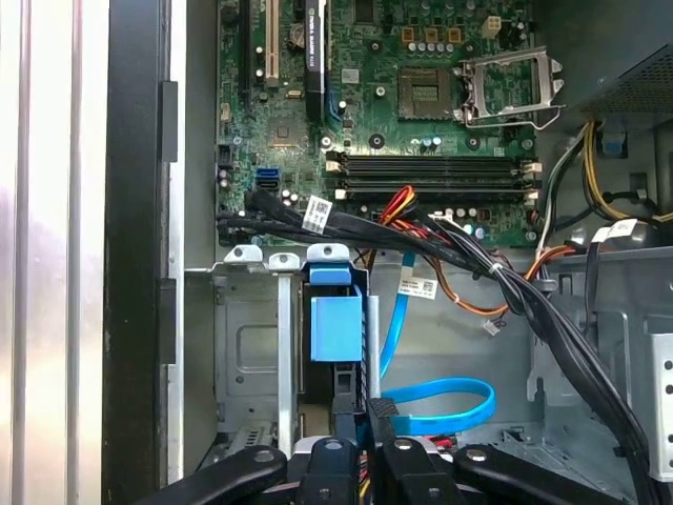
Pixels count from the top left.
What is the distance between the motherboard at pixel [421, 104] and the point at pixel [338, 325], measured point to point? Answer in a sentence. The distance is about 21.9 centimeters.
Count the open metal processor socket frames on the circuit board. There is one open metal socket frame.
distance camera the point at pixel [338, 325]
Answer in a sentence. That's 17.0 centimeters.
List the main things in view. Motherboard, cables, metal computer case, blue latch, black gripper
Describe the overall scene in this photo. The inside of an open desktop computer case is seen from above, with a green circuit board at the top and bundles of cables running across the middle. Black gripper parts reach in from the bottom edge. Bare grey metal panels make up the lower part of the case.
